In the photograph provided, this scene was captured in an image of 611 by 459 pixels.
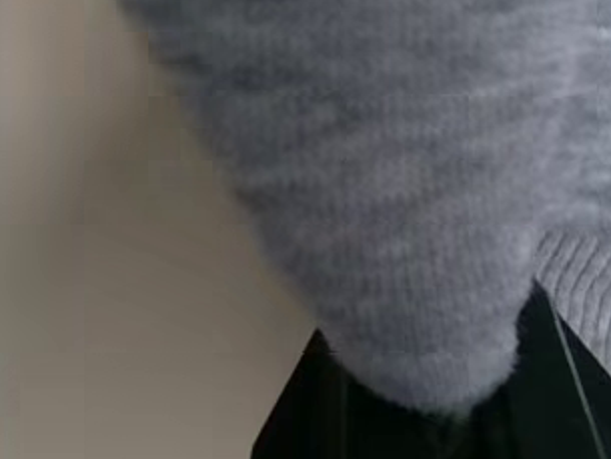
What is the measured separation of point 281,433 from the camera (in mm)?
63

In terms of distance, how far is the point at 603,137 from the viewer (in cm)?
7.4

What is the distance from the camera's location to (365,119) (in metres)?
0.057

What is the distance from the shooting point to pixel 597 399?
0.063 m

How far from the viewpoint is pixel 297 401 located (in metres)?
0.064

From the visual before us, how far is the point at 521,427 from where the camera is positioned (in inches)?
2.41

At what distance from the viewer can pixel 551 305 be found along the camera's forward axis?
0.205 feet

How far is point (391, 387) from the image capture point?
2.47 inches

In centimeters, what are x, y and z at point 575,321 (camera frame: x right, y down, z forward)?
(2.9, 1.0, 8.5)

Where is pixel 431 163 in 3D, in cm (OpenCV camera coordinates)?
(0.9, -0.5, 5.8)

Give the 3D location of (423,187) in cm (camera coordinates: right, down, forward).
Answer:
(0.9, -0.3, 5.9)

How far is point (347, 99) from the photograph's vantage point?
5.7cm
